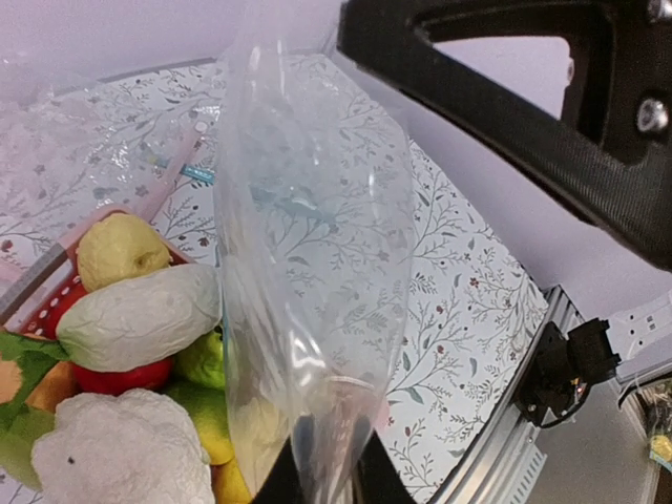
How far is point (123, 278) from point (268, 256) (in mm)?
197

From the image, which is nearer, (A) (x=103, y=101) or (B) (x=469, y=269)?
(A) (x=103, y=101)

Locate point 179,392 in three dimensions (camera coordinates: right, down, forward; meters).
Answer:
(-0.112, 0.106, 0.231)

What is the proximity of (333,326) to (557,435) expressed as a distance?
1.327 ft

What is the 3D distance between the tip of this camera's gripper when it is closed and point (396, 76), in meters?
0.091

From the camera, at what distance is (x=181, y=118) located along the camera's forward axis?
456 millimetres

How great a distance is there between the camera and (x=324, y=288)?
1.329 feet

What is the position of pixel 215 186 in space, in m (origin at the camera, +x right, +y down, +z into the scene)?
(-0.140, -0.073, 0.410)

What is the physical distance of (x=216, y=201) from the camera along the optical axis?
0.400 metres

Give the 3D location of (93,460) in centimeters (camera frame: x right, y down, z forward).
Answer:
(-11.6, 10.4, 12.6)

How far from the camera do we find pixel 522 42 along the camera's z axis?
1.592ft

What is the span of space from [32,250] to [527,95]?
2.434ft

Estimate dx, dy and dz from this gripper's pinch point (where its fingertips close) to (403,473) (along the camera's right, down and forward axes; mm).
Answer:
(75, 187, 229)

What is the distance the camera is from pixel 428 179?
2.010ft

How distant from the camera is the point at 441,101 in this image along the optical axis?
59 mm

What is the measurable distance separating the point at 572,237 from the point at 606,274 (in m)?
0.103

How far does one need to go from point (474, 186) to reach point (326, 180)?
334 millimetres

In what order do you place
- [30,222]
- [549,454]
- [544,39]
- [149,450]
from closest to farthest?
1. [149,450]
2. [30,222]
3. [549,454]
4. [544,39]

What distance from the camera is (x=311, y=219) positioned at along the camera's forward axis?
0.451 metres

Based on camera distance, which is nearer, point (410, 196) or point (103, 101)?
point (103, 101)

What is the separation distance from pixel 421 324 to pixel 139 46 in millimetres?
591

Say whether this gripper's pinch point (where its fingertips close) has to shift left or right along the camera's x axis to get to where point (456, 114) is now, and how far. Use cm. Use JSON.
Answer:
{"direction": "right", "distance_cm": 2.2}

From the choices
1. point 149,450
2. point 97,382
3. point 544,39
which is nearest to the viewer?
point 149,450

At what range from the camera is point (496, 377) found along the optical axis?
1.441ft

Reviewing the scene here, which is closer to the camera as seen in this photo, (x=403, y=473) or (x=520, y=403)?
(x=403, y=473)

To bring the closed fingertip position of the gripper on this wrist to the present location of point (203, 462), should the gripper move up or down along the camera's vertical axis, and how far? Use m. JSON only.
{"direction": "down", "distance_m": 0.076}

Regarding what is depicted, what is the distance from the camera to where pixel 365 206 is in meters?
0.510
